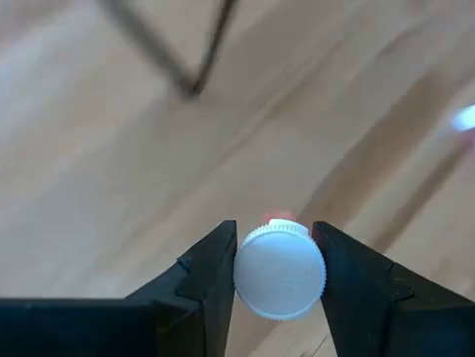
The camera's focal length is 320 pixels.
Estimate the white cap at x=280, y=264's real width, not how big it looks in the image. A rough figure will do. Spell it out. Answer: twenty-six millimetres
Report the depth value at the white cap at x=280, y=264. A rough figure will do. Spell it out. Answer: ninety-one millimetres
